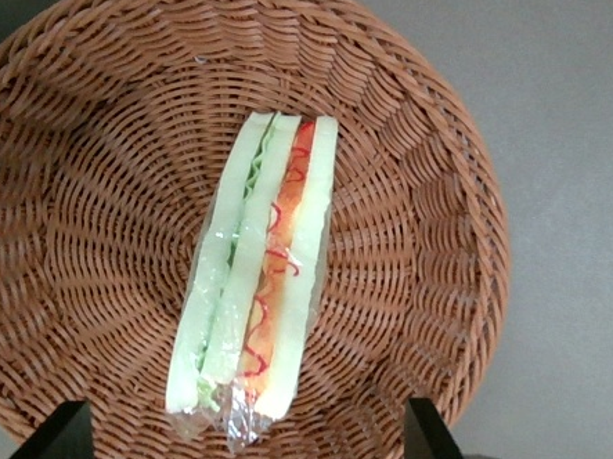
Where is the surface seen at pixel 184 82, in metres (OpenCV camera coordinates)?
(-0.065, -0.079, 0.291)

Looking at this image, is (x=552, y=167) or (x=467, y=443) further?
(x=467, y=443)

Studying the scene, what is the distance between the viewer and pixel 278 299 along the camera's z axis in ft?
0.691

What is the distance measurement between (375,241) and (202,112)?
118 millimetres

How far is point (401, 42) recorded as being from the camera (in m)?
0.238

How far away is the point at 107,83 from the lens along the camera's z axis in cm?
28.9

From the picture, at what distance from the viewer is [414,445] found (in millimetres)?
138

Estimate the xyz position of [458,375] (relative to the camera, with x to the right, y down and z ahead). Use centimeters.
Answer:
(7.7, 7.4, 26.6)

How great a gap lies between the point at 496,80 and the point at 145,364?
0.872ft

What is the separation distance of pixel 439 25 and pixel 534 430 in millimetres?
255

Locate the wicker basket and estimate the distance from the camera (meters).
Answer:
(31, 177), 0.299 meters

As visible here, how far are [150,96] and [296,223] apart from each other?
0.125 metres

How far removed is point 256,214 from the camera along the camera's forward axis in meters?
0.232

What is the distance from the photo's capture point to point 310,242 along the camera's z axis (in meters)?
0.228

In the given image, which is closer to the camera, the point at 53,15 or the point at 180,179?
the point at 53,15

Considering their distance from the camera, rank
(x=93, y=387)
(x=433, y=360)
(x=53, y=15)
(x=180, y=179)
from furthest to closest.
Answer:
(x=93, y=387) → (x=180, y=179) → (x=433, y=360) → (x=53, y=15)

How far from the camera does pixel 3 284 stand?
0.989 ft

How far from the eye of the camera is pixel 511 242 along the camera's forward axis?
0.313 m
